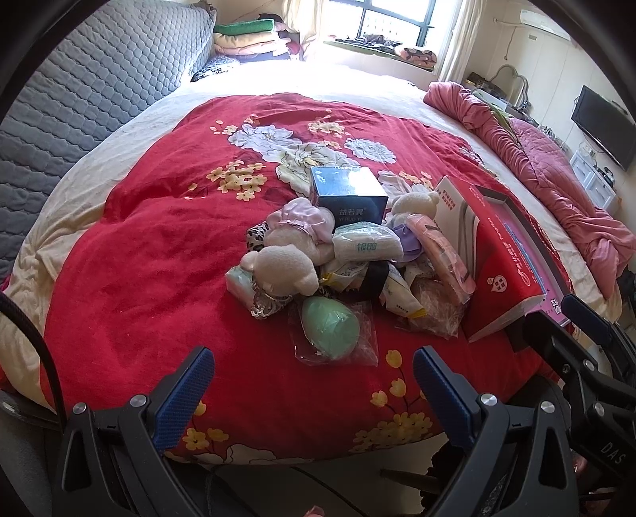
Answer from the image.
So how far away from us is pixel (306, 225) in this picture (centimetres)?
around 20 cm
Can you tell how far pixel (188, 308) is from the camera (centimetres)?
around 21 cm
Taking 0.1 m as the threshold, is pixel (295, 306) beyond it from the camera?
yep
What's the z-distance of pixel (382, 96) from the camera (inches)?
around 32 in
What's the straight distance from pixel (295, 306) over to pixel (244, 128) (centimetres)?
around 42 cm
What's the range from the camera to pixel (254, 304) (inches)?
around 7 in
